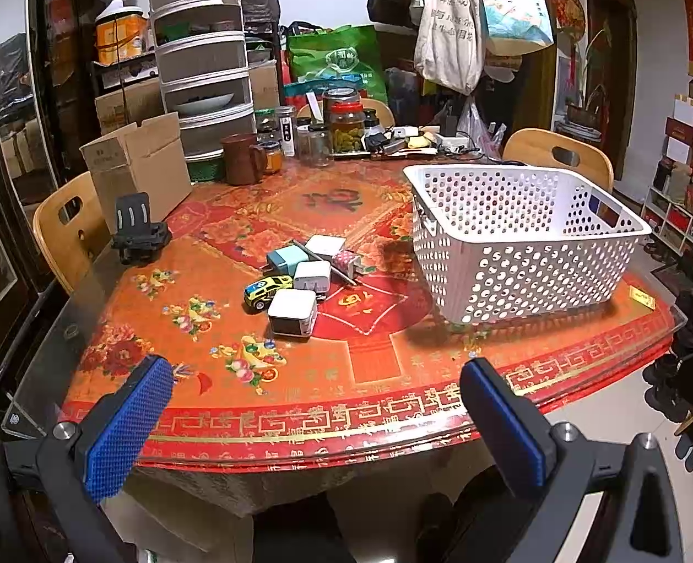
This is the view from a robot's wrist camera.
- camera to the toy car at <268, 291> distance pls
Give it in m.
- 0.419 meters
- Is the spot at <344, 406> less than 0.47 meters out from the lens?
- yes
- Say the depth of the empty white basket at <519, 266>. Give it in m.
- 0.314 meters
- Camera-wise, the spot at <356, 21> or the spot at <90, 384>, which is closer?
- the spot at <90, 384>
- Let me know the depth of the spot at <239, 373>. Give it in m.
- 0.344 meters
